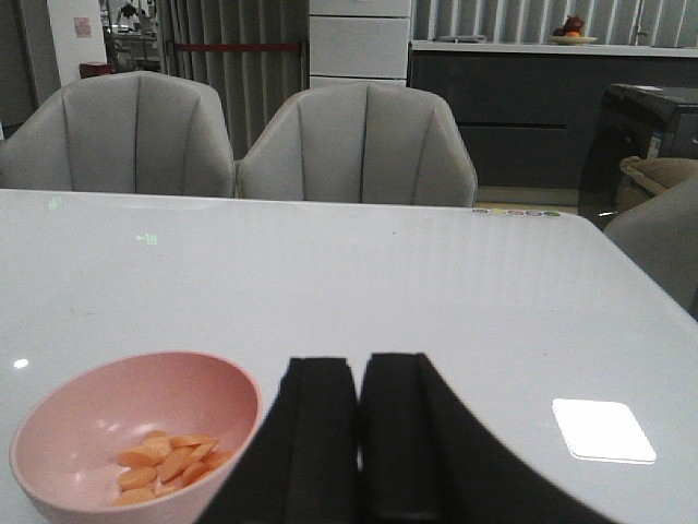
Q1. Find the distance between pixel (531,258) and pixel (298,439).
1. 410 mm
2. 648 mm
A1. 2

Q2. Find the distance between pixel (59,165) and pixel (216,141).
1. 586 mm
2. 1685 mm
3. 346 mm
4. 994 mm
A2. 3

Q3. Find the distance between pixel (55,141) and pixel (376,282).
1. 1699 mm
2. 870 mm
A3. 2

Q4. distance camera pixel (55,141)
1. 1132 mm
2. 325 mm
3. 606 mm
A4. 1

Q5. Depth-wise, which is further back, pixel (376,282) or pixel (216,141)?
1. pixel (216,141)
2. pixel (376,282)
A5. 1

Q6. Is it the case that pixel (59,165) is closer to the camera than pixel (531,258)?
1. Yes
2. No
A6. 2

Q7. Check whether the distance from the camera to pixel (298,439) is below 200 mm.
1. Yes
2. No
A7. 1

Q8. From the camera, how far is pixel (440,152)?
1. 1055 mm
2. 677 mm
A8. 1

